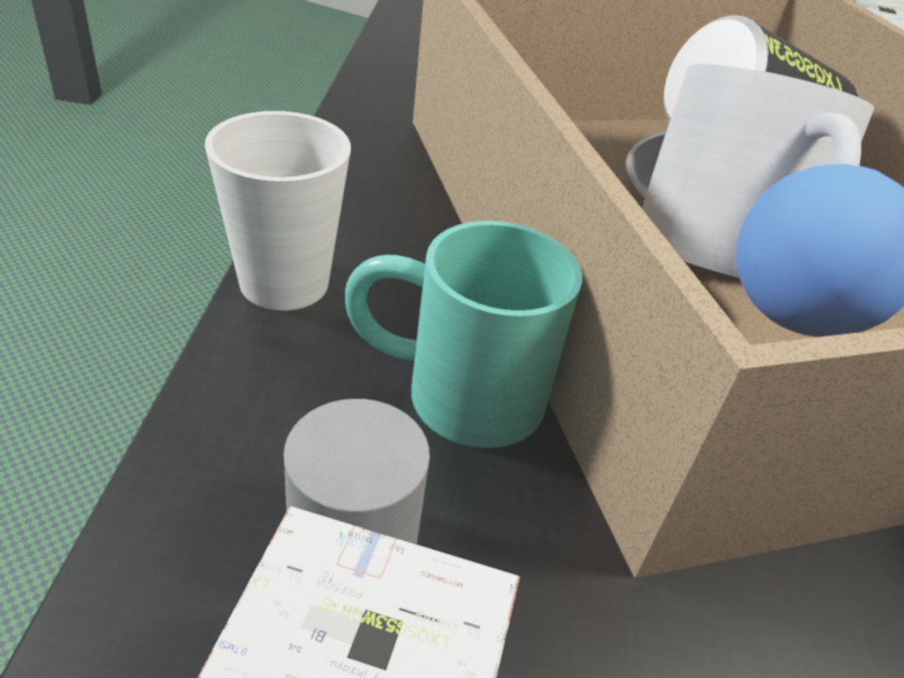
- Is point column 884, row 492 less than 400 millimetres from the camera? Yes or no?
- Yes
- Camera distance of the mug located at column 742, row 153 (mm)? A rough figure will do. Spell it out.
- Three hundred fifty-four millimetres
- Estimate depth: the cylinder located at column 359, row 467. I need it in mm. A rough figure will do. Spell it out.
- Two hundred sixty-eight millimetres
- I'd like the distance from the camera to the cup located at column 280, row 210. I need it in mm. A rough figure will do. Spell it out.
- Three hundred sixty-three millimetres
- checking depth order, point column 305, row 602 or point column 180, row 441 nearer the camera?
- Point column 305, row 602
